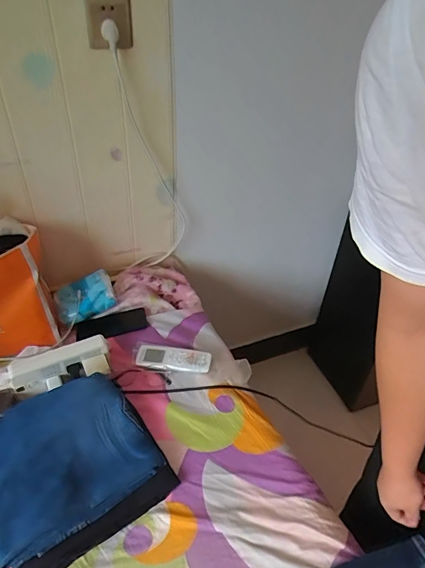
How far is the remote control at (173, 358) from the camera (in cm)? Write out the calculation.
Opposite edges: (136, 356), (211, 363)
Real size parallel to the image plane: about 16.2 cm
Size in the image = sqrt((211 - 136)^2 + (363 - 356)^2) = 75 px
Focal length: about 410 px
Distance from the camera = focal length * real size / size in the image = 410 * 16.2 / 75 = 88.6 cm
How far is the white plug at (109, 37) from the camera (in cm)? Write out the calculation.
Opposite edges: (104, 19), (115, 52)
Real size parallel to the image plane: about 6.4 cm
Size in the image = sqrt((115 - 104)^2 + (52 - 19)^2) = 35 px
Distance from the camera = focal length * real size / size in the image = 410 * 6.4 / 35 = 75.0 cm
